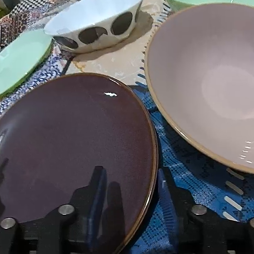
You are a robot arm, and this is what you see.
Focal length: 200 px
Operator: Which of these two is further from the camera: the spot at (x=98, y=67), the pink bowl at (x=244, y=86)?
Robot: the spot at (x=98, y=67)
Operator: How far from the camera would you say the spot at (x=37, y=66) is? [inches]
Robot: 11 in
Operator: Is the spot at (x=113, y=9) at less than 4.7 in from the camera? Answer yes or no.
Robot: no
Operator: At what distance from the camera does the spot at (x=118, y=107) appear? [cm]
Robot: 16 cm
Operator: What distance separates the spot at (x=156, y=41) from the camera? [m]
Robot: 0.14 m
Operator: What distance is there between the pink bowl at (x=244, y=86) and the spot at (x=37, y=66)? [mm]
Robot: 288 mm
